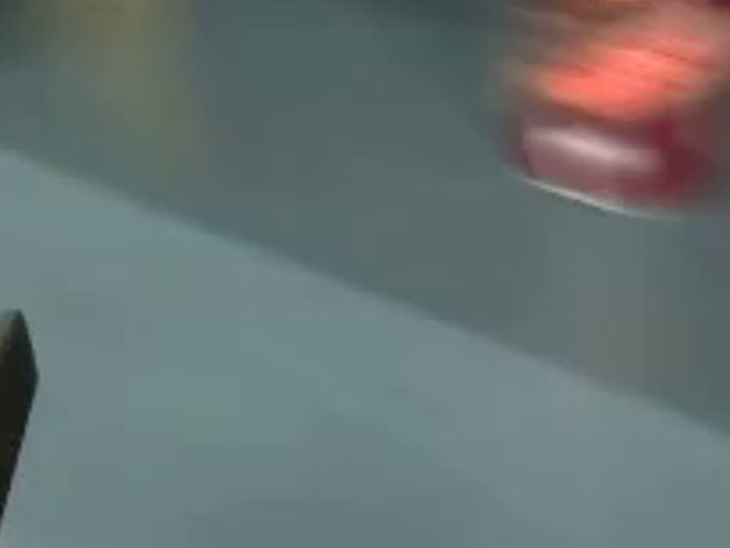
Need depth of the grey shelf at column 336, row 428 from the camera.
29.2 centimetres
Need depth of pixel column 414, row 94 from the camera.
41.8 centimetres
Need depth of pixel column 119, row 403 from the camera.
30.2 centimetres
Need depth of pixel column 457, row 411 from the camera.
29.5 centimetres
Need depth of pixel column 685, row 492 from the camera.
27.1 centimetres
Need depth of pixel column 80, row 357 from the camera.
31.7 centimetres
